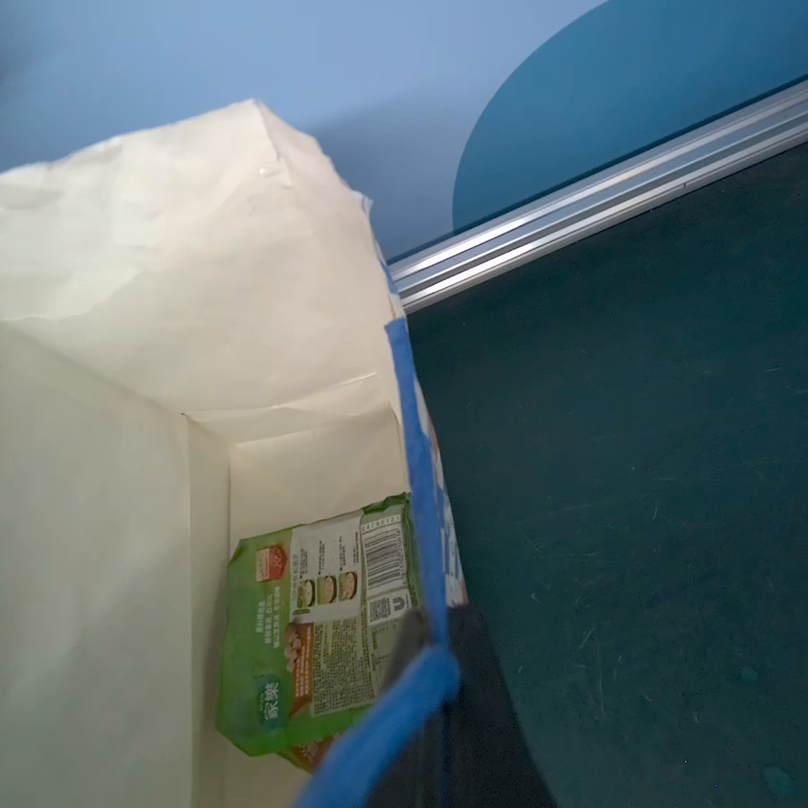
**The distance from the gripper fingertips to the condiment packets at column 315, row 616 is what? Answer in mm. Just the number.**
201

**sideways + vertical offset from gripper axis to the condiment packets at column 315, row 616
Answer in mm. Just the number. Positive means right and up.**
(-65, -146)

